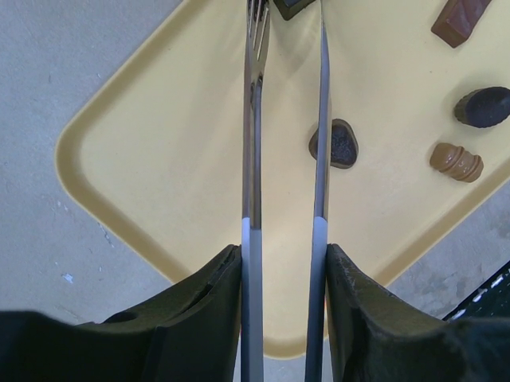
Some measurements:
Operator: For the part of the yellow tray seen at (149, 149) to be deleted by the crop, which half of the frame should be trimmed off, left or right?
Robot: Left
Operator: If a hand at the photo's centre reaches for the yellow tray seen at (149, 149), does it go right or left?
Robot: Left
